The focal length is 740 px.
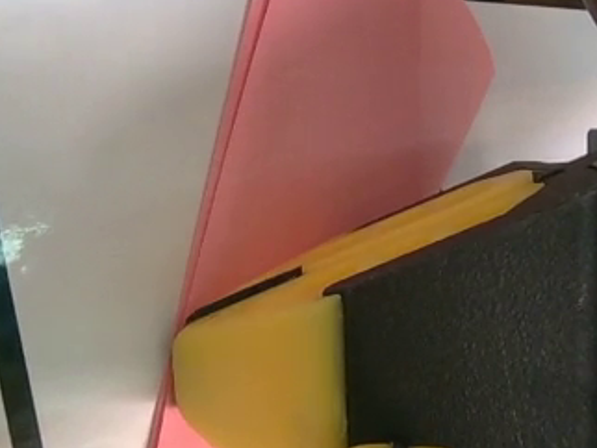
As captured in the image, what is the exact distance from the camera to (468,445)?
90 millimetres

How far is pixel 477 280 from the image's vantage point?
0.088 metres

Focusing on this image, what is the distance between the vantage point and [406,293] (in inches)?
3.55

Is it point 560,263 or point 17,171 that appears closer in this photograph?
point 560,263

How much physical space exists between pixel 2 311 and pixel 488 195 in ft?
0.243

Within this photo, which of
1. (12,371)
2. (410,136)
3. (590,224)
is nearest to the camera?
(590,224)

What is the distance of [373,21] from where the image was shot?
15.8cm

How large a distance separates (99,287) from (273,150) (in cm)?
4.2

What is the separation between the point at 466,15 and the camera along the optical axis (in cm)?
18.1

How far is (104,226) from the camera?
11.7 cm

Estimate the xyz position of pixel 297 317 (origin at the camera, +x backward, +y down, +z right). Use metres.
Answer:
(-0.095, 0.012, 0.000)

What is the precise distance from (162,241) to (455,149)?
0.272ft

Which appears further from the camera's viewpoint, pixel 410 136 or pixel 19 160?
pixel 410 136

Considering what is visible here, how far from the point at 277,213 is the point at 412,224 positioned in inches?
1.13

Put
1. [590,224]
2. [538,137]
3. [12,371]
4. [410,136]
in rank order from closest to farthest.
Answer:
[590,224] < [12,371] < [410,136] < [538,137]

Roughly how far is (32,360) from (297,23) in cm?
7.8

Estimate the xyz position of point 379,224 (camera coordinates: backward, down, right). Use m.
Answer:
(-0.140, 0.000, 0.016)

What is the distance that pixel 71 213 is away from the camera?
0.114 metres

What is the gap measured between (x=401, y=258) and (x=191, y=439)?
0.054m

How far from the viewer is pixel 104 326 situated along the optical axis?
117 millimetres

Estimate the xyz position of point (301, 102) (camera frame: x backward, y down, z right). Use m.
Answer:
(-0.144, -0.024, 0.001)

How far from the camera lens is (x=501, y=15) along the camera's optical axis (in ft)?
0.630

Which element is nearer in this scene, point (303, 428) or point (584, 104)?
point (303, 428)
